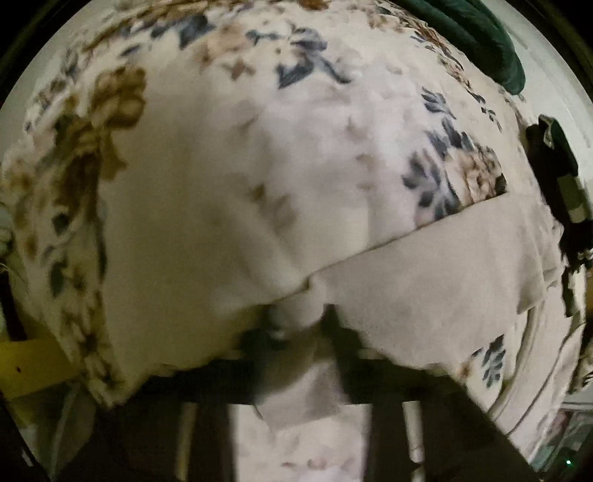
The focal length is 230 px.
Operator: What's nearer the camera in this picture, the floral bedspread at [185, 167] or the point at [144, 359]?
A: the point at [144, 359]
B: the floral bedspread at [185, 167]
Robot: A: the point at [144, 359]
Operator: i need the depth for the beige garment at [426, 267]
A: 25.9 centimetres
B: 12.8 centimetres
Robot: B: 12.8 centimetres
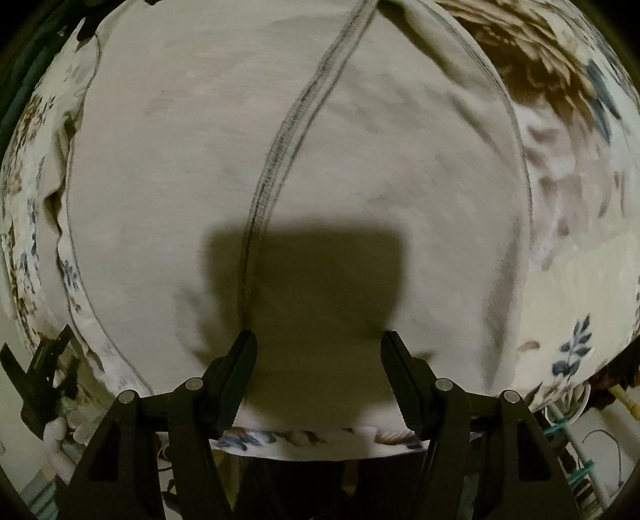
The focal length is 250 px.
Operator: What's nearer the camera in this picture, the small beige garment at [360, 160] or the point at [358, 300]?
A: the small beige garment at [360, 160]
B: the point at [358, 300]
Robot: A: the small beige garment at [360, 160]
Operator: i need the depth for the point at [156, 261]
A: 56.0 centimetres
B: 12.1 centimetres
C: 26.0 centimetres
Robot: B: 12.1 centimetres
